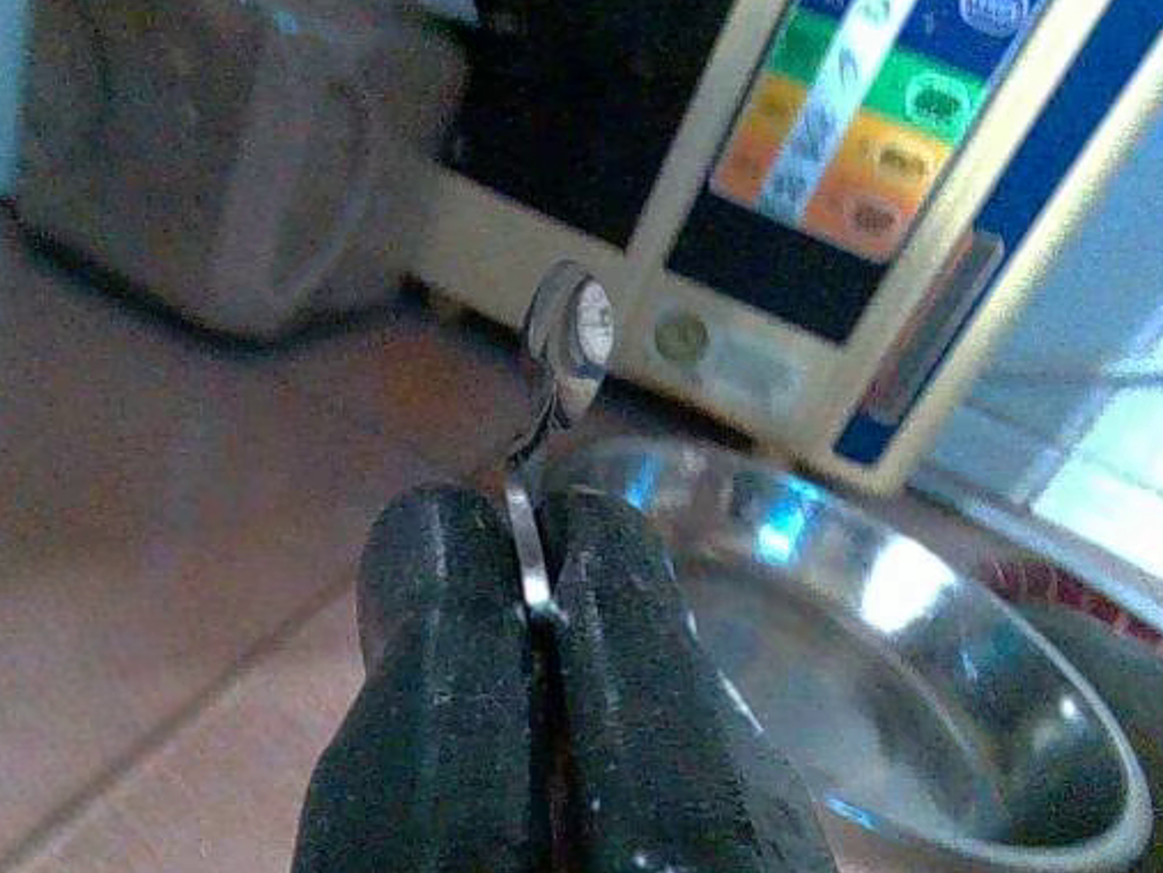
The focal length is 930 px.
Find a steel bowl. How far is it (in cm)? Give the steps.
Position in the image: (934, 724)
Edges: (654, 442), (1083, 871)
Span in pixels = √((1083 − 654)² + (871 − 442)²) = 607 px
Physical span ≈ 15.6 cm
Distance from the camera = focal length × physical span / span in pixels = 930 × 15.6 / 607 = 23.9 cm
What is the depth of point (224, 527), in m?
0.227
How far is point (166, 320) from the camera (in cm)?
30.1
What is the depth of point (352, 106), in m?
0.268
